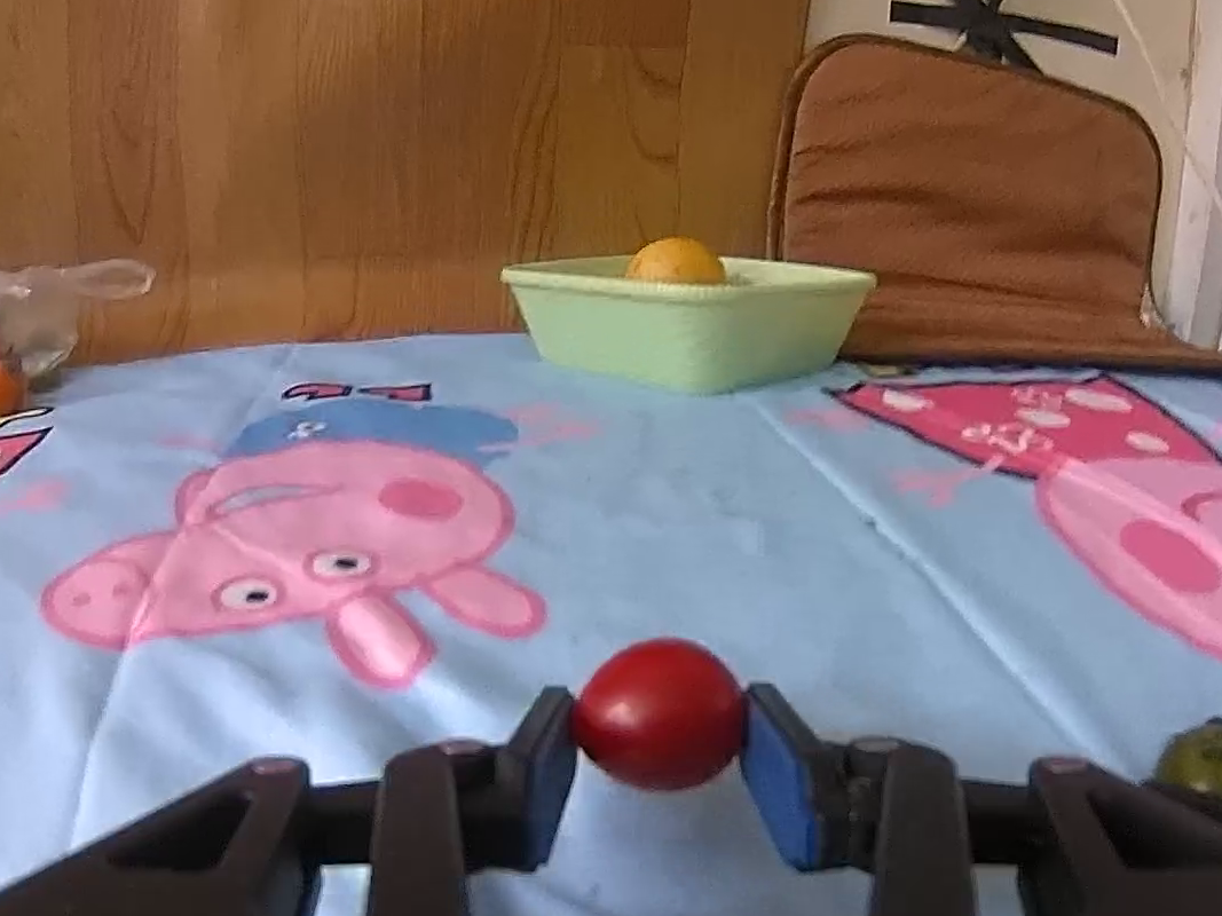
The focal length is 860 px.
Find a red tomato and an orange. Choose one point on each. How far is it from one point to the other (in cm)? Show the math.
Red tomato: pixel (659, 716), depth ≈ 13.6 cm
Orange: pixel (678, 261), depth ≈ 50.6 cm
Offset in the image plane ≈ 18.5 cm
Depth offset = 50.6 - 13.6 = 37.0 cm
Straight-line distance = sqrt(offset in the image plane^2 + depth offset^2) = sqrt(18.5^2 + 37.0^2) = 41.4 cm
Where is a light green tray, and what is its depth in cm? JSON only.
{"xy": [773, 323], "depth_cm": 41.6}
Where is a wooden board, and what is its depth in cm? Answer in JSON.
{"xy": [328, 24], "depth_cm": 46.7}
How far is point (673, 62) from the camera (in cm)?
53.5
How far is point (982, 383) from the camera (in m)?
0.46
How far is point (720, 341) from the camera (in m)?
0.40
